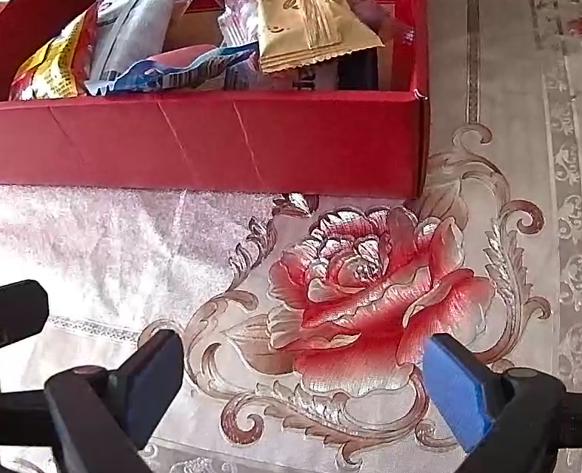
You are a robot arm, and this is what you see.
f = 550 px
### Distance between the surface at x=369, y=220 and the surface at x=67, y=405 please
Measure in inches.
7.9

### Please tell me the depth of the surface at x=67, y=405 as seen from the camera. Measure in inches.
3.1

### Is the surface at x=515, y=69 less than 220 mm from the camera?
nope

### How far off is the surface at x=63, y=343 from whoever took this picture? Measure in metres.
0.252

